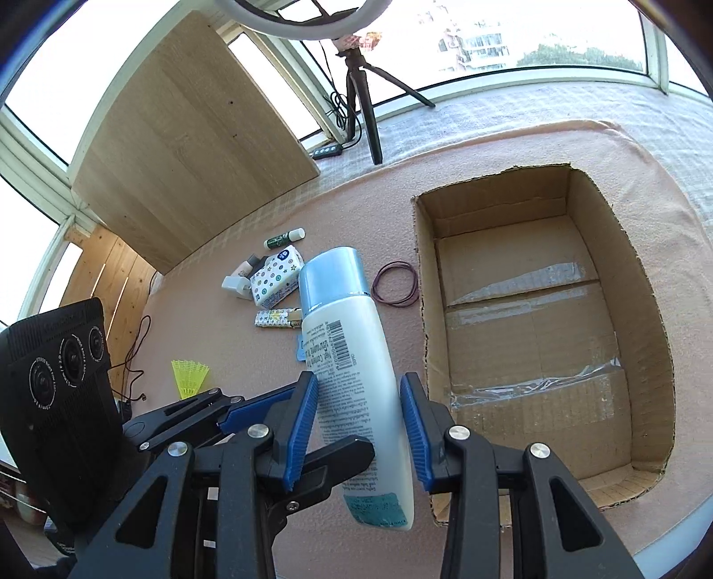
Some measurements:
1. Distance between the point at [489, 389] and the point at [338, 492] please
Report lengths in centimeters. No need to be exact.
16 centimeters
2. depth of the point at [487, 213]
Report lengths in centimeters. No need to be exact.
23 centimeters
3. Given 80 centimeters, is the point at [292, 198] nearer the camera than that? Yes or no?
yes
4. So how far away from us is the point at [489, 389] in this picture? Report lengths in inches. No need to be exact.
8 inches
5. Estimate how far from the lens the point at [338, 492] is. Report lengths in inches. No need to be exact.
8 inches
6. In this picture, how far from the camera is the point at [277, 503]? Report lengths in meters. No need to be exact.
0.07 meters
